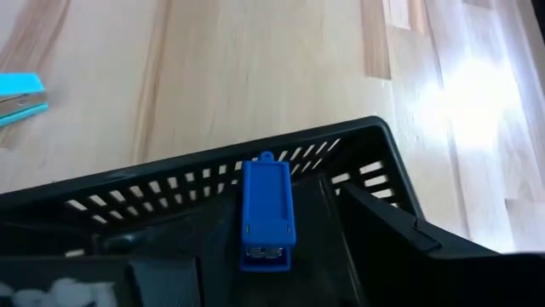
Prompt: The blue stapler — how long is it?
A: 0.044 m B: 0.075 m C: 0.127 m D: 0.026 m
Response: A

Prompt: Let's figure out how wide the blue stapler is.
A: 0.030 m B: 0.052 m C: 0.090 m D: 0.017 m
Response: D

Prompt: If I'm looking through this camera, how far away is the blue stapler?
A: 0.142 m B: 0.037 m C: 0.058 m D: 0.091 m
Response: D

